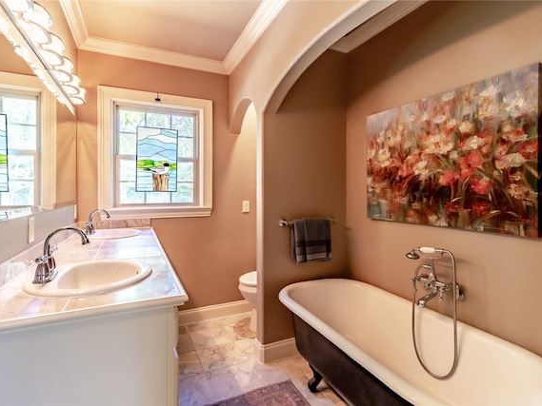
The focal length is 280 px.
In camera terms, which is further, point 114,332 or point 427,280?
point 427,280

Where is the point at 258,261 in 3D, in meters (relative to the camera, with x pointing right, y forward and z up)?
(-0.10, 2.19, -0.46)

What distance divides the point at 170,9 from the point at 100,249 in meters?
1.71

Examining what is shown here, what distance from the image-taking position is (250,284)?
240cm

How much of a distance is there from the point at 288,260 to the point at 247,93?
4.75ft

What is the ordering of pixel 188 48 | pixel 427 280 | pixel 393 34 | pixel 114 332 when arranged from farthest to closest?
1. pixel 188 48
2. pixel 393 34
3. pixel 427 280
4. pixel 114 332

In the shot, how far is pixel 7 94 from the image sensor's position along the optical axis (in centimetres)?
112

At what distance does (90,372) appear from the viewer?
2.93 ft

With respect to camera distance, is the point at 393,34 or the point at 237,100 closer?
the point at 393,34

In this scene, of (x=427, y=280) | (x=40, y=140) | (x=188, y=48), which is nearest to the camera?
(x=40, y=140)

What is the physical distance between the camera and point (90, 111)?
2.38m

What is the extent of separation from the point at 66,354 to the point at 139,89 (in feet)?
7.62

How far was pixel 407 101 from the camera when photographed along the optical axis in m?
1.93

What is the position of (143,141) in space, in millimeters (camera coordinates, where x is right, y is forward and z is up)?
(-1198, 2628, 581)

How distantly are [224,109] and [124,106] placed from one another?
0.92 meters

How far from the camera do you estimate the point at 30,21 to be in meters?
1.30

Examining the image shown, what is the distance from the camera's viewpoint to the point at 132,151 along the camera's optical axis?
8.53 feet

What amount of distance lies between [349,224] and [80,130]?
2.42m

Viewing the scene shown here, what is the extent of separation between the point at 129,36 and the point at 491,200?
284 centimetres

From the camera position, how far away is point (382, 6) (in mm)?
1188

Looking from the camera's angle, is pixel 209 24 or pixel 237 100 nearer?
pixel 209 24

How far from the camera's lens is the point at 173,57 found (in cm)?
262

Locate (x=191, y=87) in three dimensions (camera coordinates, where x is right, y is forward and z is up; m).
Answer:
(-0.77, 2.74, 1.13)
